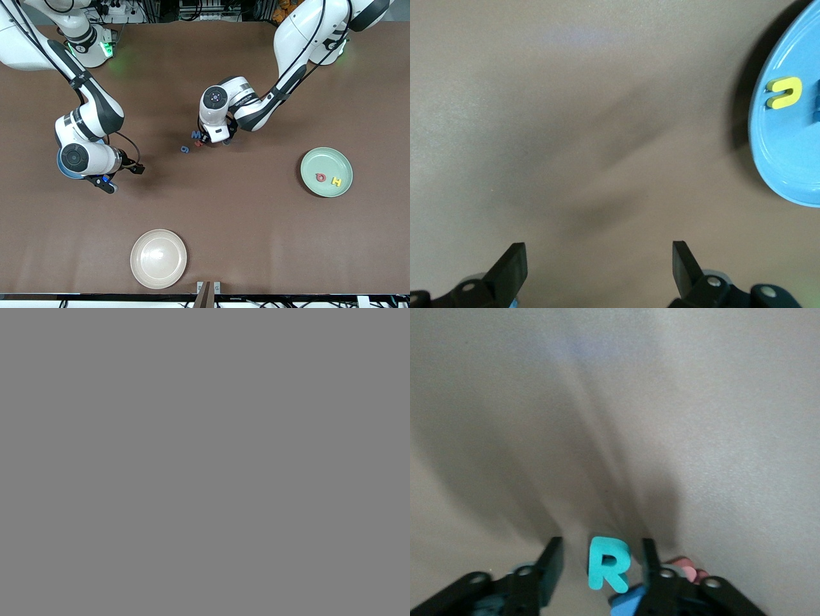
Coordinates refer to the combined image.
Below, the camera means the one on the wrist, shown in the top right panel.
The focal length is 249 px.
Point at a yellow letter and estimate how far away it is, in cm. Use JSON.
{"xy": [796, 88], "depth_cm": 19.7}
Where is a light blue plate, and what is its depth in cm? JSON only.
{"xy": [795, 160], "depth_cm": 23.1}
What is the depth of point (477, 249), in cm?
25.5
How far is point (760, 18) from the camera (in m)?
0.185
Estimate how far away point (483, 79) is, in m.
0.189
